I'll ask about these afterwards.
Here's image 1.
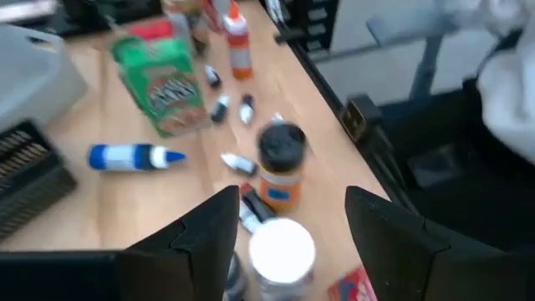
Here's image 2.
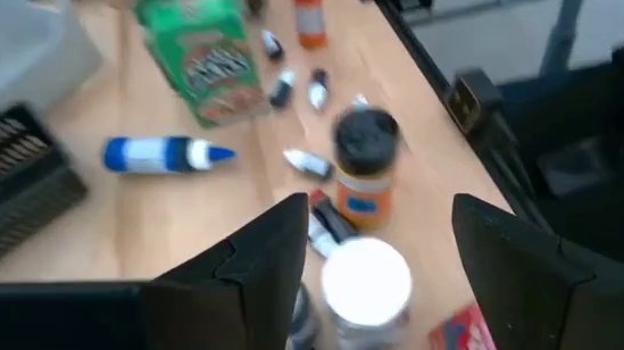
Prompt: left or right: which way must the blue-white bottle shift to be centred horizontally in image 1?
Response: right

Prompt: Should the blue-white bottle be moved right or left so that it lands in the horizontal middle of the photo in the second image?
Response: right

